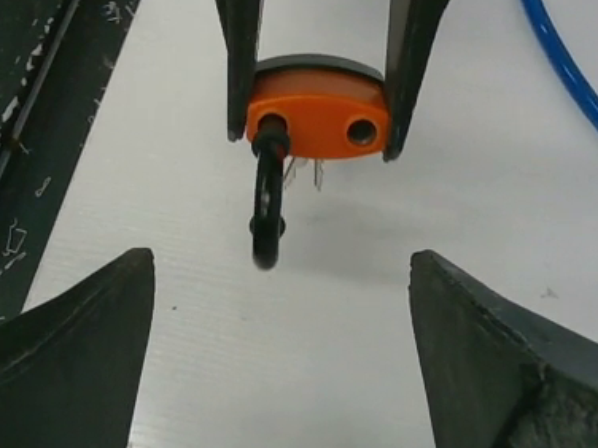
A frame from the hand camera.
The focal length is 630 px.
1. Is the surface at (368,415) at less than 40 cm from the camera?
yes
2. Report the depth value at the surface at (320,180). No need to be exact.
35 cm
3. how far away is the surface at (430,139) from the camera in this shot
No need to be exact.
37 cm
4. Could you estimate how far the surface at (473,96) is from the camera? No need to be exact.
39 cm
5. Ranking the surface at (442,294) and the surface at (217,285) by distance from the camera, which comes out farther?
the surface at (217,285)
6. Would you say the surface at (380,178) sits under 20 cm away from the camera?
no
